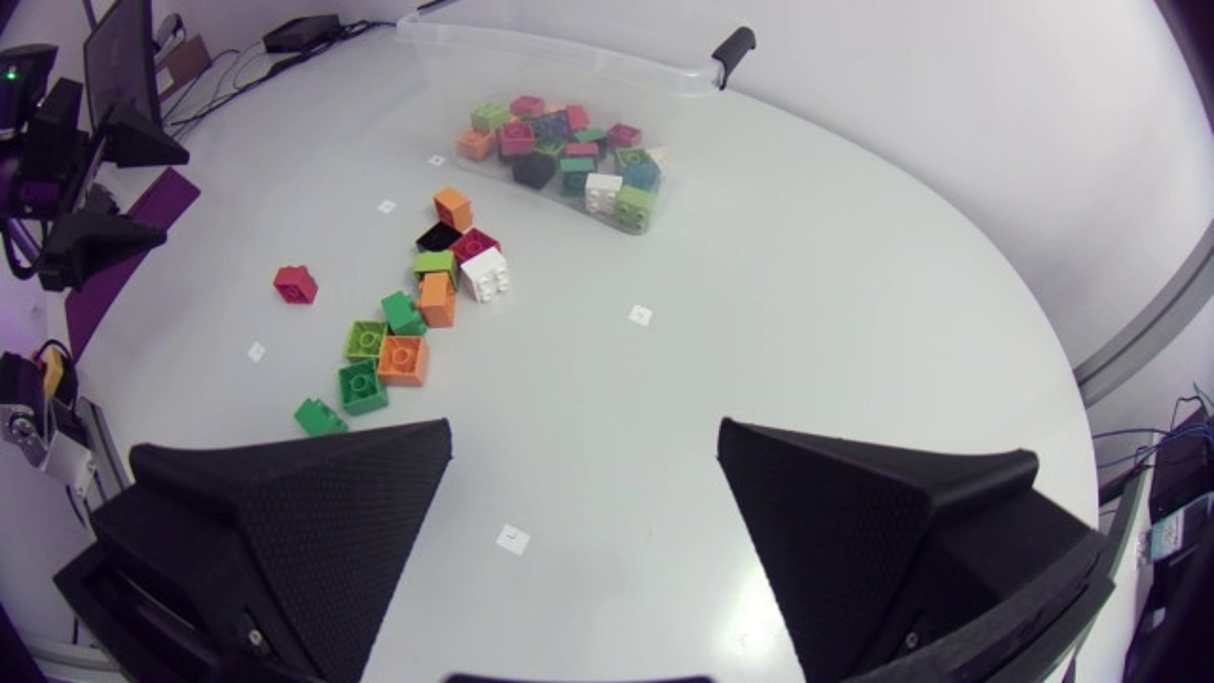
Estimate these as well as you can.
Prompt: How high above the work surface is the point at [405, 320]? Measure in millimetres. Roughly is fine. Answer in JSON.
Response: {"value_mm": 31}

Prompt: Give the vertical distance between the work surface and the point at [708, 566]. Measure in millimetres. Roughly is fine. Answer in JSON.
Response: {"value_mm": 0}

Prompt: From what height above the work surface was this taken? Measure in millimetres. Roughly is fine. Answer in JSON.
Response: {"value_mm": 289}

